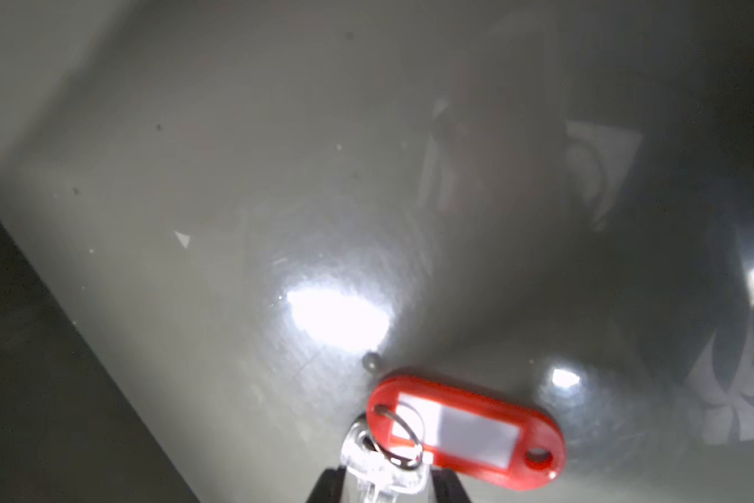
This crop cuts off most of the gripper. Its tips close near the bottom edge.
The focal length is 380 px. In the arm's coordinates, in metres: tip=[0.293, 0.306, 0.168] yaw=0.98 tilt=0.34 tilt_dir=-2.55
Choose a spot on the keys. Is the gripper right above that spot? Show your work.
Keys: at (460, 442)
Going straight down, the gripper lands at: (406, 464)
Gap right in the image ~ 0.013 m
Gap up in the image ~ 0.009 m
Image right, in the arm's axes = (cos(yaw), sin(yaw)) = (cos(0.98), sin(0.98)) = (0.557, 0.830)
Image up, in the arm's axes = (-sin(yaw), cos(yaw)) = (-0.830, 0.557)
Move = gap right * image right + gap up * image up = 0.013 * (0.557, 0.830) + 0.009 * (-0.830, 0.557) = (0.000, 0.016) m
Target = tip + move = (0.293, 0.306) + (0.000, 0.016) = (0.293, 0.322) m
Length of the move = sqrt(0.000**2 + 0.016**2) = 0.016 m
Lined up (within 0.02 m)? 0.016 < 0.02, so yes
